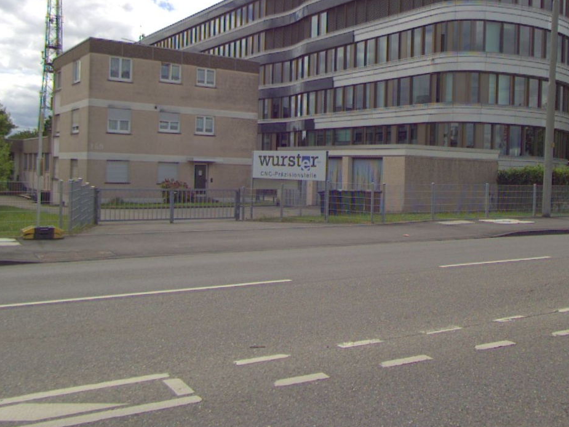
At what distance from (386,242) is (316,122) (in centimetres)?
4241

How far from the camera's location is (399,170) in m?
25.3

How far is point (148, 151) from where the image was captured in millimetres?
36336

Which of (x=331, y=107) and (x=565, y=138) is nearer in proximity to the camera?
(x=331, y=107)

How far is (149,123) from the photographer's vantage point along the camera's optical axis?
3620 cm

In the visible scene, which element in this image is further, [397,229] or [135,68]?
[135,68]

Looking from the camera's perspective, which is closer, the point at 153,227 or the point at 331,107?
the point at 153,227

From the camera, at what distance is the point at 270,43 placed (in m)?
61.3

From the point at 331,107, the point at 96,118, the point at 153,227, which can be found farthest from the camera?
the point at 331,107

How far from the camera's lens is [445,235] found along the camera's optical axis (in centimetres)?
1483

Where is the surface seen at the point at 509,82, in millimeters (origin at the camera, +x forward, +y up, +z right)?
(42825, 9038, 16204)

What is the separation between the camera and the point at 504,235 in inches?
588

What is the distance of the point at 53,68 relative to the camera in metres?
41.2

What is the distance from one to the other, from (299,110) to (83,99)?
88.4 ft

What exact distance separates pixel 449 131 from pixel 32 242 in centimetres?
3601

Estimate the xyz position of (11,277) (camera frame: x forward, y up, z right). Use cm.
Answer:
(845, -83, -374)

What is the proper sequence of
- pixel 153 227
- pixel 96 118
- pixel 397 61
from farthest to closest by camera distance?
pixel 397 61
pixel 96 118
pixel 153 227

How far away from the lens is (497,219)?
58.4 feet

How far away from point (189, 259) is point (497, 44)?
37.9m

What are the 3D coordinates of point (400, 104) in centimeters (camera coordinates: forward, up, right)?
(4524, 793, 881)

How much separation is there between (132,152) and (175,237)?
2420 centimetres

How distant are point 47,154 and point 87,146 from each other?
1642 centimetres

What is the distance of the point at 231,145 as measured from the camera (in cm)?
3936
